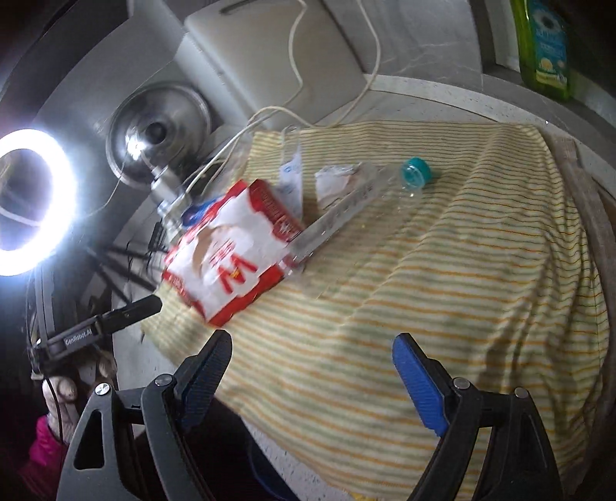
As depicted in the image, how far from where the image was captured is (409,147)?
0.934 feet

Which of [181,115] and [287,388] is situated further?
[181,115]

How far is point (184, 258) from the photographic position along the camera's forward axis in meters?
0.236

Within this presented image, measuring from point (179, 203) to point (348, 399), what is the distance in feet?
1.348

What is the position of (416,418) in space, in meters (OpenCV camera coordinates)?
(0.076, 0.109, 0.132)

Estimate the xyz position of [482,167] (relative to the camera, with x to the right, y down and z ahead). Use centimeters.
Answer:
(20.8, -11.9, 21.1)

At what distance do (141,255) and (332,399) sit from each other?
1.579 ft

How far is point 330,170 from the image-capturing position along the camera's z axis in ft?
0.850

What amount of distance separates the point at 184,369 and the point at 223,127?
68.9 cm

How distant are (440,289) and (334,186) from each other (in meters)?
0.161

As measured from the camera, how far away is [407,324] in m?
0.173

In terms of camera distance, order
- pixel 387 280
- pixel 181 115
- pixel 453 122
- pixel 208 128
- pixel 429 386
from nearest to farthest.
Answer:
1. pixel 429 386
2. pixel 387 280
3. pixel 453 122
4. pixel 181 115
5. pixel 208 128

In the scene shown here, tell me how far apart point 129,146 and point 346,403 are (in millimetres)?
705

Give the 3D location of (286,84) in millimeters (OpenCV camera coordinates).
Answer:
(-45, -353, 360)

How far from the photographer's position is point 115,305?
1.482 ft

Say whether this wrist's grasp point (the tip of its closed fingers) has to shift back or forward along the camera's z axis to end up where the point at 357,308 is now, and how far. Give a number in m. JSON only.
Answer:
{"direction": "forward", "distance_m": 0.078}

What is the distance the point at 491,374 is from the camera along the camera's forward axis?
121 millimetres

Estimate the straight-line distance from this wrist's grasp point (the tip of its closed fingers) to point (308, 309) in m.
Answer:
0.100

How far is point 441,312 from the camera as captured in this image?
0.541 ft

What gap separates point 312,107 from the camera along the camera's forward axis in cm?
41.1

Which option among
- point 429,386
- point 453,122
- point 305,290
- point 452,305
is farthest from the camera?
point 453,122

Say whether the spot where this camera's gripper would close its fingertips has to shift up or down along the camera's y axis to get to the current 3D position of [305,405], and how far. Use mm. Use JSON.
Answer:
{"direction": "down", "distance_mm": 75}

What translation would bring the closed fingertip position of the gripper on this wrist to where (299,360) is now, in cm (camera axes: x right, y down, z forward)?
(-1.1, 4.8, 7.1)

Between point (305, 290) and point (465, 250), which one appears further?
point (305, 290)

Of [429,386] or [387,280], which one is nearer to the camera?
[429,386]

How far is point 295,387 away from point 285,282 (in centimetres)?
11.4

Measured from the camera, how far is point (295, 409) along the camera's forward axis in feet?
0.551
